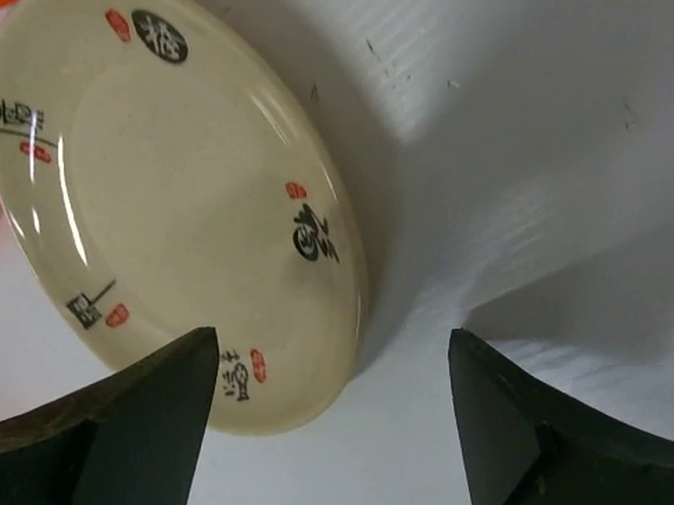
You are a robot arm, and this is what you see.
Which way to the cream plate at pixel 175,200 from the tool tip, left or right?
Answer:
Left, I think.
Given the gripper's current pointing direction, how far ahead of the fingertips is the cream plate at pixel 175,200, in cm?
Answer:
5.3 cm from the fingertips.
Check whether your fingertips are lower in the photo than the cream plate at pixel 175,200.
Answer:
Yes.
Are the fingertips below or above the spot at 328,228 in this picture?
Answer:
The fingertips appear below the spot at 328,228 in the picture.
